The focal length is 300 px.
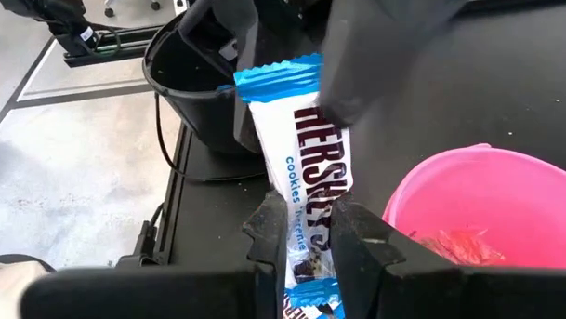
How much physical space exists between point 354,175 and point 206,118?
7.32 inches

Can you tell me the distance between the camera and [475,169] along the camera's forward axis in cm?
24.6

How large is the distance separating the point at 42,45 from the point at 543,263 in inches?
119.98

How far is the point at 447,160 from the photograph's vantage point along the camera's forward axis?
0.786 feet

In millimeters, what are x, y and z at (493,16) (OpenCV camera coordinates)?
(348, -237, 498)

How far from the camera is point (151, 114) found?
1.66 metres

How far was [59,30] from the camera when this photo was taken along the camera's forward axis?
520mm

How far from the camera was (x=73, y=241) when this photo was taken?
129.2 cm

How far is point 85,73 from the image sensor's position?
77.68 inches

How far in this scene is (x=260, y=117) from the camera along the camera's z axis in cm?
9.3

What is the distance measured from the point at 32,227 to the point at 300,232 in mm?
1735

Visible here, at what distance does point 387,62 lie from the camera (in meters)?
0.08

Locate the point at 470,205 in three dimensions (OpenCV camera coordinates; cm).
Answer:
(16.8, 4.1, 27.0)

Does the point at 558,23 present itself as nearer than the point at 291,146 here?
No

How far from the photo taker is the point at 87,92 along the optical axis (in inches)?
72.99

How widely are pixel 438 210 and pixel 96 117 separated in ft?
6.26

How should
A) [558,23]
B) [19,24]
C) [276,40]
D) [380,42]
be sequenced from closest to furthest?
[380,42] → [276,40] → [558,23] → [19,24]

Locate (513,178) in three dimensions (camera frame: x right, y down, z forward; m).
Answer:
(0.182, 0.015, 0.239)

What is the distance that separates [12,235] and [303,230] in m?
1.79

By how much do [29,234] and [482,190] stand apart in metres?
1.74

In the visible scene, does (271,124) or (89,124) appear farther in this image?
(89,124)

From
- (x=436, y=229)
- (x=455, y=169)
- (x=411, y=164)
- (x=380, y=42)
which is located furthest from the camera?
(x=411, y=164)

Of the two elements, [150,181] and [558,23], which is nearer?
[558,23]
